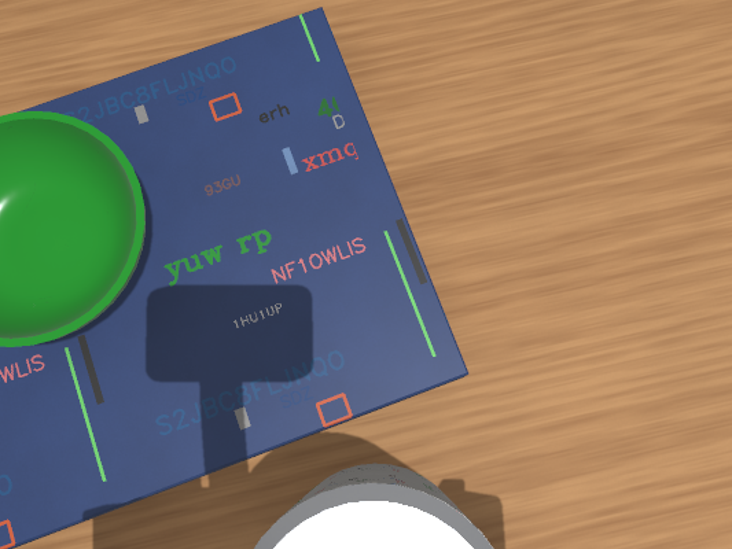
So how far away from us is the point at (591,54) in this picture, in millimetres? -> 322
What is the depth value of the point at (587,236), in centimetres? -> 30.4
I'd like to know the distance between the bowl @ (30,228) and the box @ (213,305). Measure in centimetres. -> 8.0
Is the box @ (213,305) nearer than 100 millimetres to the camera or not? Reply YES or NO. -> NO
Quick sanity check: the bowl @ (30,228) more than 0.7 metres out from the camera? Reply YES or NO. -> NO
